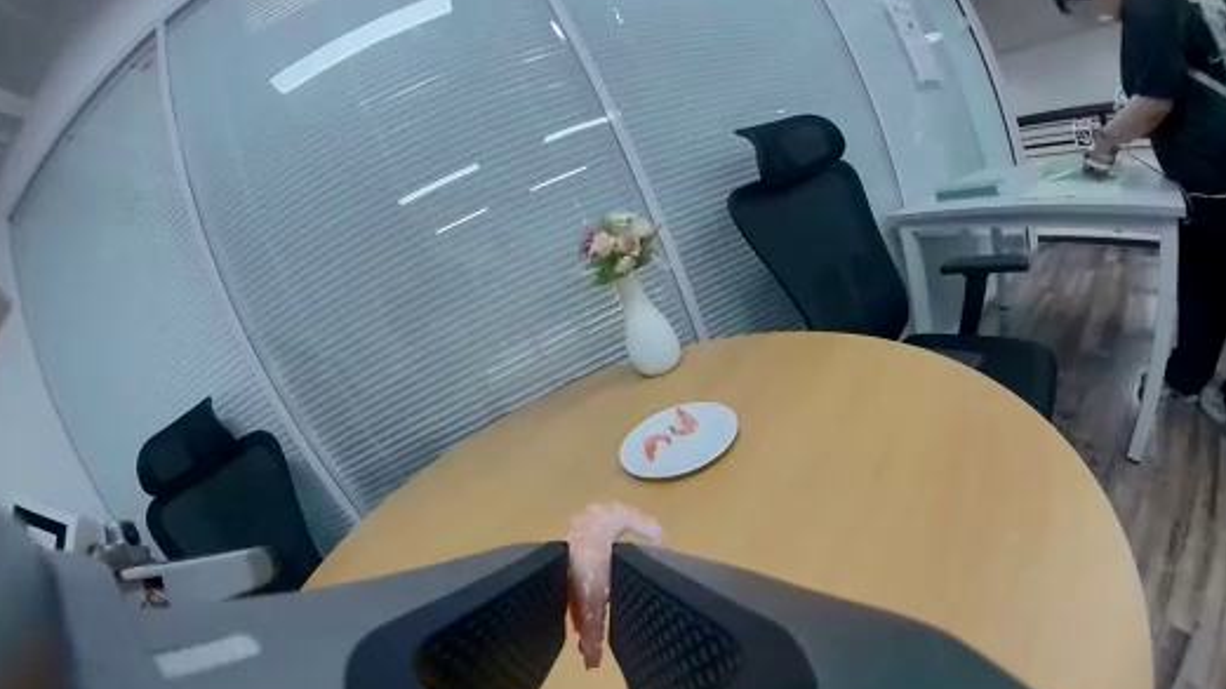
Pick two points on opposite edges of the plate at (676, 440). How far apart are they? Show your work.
Physical size ≈ 15.4 cm
Edges: (619, 459), (737, 420)
Apparent size = √((737 − 619)² + (459 − 420)²) = 124 px
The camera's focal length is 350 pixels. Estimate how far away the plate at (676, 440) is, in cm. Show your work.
Depth = focal length × physical size / apparent size = 350 × 15.4 / 124 = 43.5 cm
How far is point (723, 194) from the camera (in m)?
0.896
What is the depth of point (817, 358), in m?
0.464
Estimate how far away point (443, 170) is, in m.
0.761
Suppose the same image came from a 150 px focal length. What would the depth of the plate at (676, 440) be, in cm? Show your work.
Depth = focal length × physical size / apparent size = 150 × 15.4 / 124 = 18.6 cm
